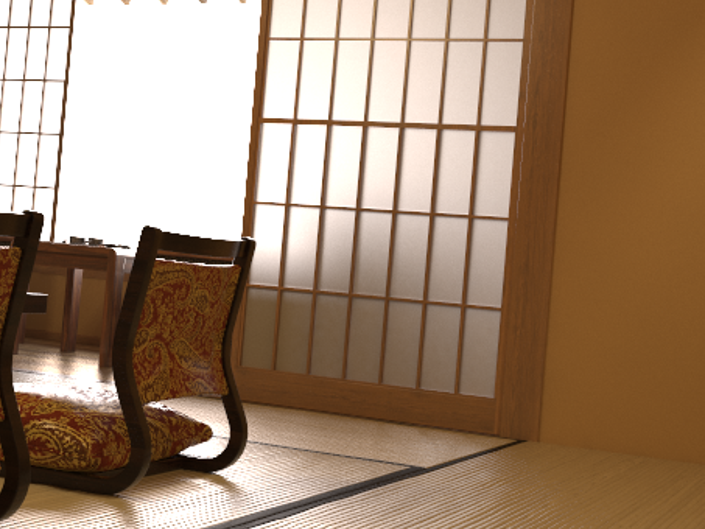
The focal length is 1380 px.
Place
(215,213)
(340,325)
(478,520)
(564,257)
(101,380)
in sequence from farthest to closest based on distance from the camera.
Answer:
(215,213)
(340,325)
(101,380)
(564,257)
(478,520)

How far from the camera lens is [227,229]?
1356 centimetres

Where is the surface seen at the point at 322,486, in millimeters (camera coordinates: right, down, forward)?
(-69, 501, 3148)

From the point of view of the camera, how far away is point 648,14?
4411 mm

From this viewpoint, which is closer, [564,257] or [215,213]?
[564,257]

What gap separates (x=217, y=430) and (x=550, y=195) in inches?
52.9

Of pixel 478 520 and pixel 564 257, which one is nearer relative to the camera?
pixel 478 520

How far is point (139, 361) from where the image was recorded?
2.80 metres

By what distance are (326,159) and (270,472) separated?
1.76 m

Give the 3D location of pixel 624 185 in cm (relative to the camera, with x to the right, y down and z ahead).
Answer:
(85, -25, 442)

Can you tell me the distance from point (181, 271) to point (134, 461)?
1.33 feet

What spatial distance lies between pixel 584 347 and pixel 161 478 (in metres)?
1.84

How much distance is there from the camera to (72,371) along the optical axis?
213 inches

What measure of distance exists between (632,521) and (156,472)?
104cm

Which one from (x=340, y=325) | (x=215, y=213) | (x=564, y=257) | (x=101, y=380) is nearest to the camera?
(x=564, y=257)

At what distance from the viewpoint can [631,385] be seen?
4.39 meters

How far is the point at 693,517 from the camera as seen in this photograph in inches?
127

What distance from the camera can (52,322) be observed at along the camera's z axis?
7131 mm

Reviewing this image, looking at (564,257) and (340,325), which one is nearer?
(564,257)

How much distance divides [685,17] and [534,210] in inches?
29.7

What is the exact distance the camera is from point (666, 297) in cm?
436

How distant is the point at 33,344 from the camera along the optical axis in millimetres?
6621

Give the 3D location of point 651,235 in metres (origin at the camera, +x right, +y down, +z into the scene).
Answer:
(0.92, -0.09, 4.38)
